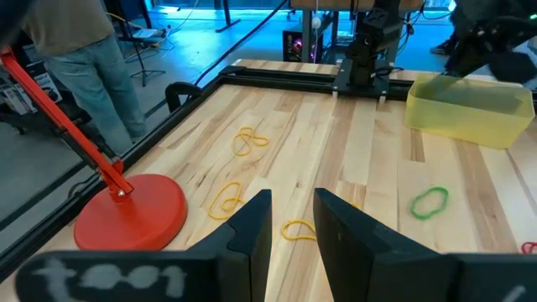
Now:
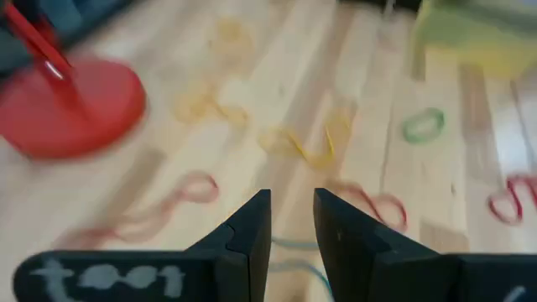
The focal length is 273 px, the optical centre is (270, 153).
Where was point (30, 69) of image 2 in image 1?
[100, 189]
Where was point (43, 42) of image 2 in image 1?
[114, 172]
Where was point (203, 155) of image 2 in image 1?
hidden
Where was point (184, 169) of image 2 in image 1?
hidden
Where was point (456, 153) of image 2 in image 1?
[465, 225]
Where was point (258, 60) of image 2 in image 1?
[275, 159]
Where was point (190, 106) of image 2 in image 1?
[222, 206]
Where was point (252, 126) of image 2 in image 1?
[275, 219]
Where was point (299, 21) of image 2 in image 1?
[307, 121]
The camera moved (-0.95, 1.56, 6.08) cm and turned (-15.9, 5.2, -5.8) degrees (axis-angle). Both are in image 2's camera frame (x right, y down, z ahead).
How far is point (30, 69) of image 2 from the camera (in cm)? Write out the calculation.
Match in image 1: (100, 189)
Lens distortion: small
Corrected for the turn = (100, 189) rotated by (15.9, -5.2, 5.8) degrees = (62, 93)
Parallax in x = 62 − 30 = 32 px
Pixels from centre = 62 − 270 = -208 px
Depth = (focal length × move right − pixels from centre × move ahead) ÷ parallax = (273 × (-0.95) − (-208) × 6.08) ÷ 32 = (-259.35 − (-1264.64)) ÷ 32 = 1005.29 ÷ 32 = 31.4 cm
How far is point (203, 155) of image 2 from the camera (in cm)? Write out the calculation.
Match in image 1: hidden, so can't triangulate
Depth by eye ≈ 29.6 cm
